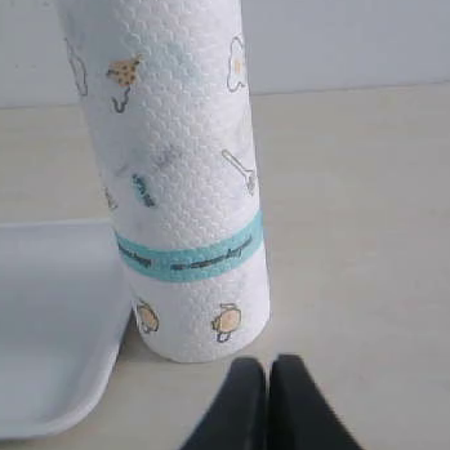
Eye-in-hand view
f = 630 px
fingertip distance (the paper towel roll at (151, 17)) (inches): 7.4
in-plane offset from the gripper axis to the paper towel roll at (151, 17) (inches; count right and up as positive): -1.8, 2.5
